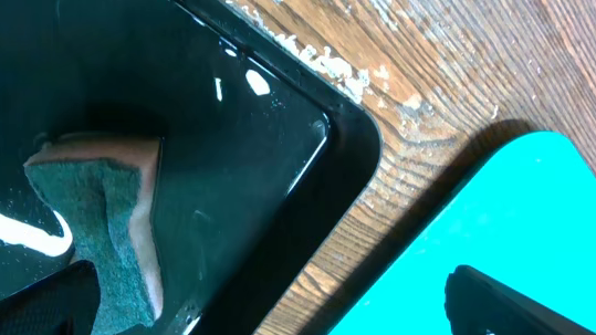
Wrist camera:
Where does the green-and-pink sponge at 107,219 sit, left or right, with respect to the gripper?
left
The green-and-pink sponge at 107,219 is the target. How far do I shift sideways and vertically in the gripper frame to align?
7.1 centimetres left; 2.1 centimetres down
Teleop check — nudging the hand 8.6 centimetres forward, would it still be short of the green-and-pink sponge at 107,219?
nope
